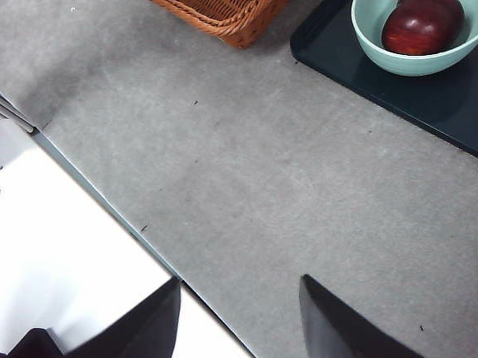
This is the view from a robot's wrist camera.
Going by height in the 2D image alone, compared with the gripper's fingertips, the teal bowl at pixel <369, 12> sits higher.
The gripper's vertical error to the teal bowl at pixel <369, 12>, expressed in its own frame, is 11 centimetres up.
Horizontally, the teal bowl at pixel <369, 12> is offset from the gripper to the right.
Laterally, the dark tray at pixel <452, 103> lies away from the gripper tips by 20 centimetres right.
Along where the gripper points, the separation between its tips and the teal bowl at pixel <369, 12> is 31 centimetres.
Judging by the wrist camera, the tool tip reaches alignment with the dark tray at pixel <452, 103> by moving up.
